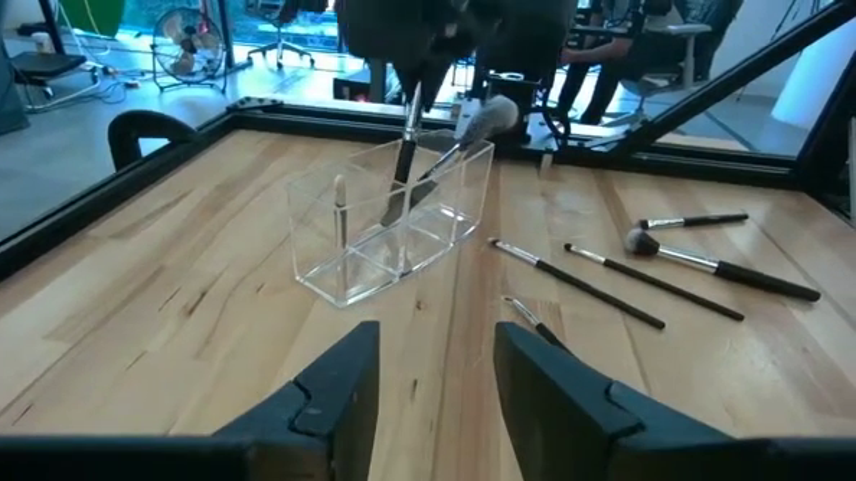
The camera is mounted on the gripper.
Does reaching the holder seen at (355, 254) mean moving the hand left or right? Left
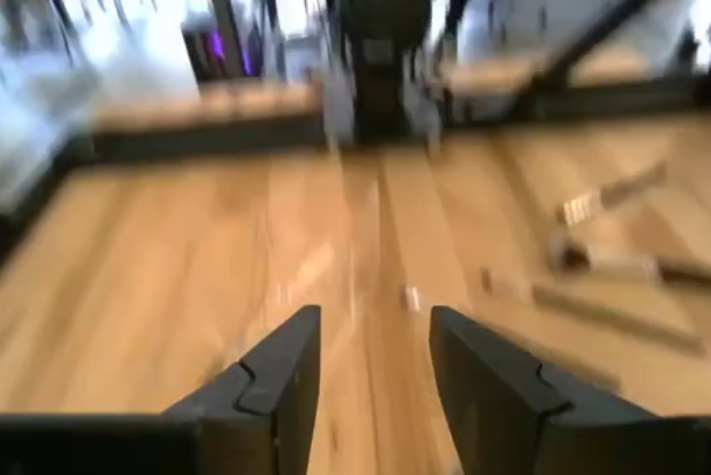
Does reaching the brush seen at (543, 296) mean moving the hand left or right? Right
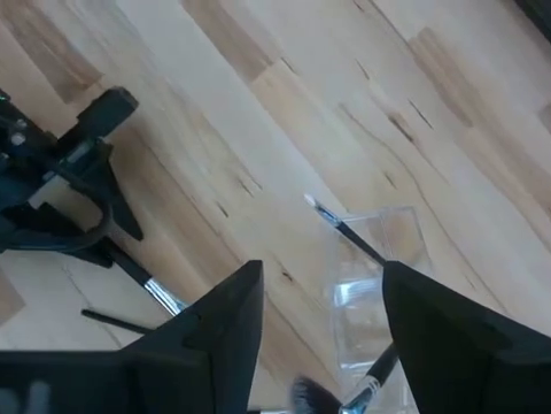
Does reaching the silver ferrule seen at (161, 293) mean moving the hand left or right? Left
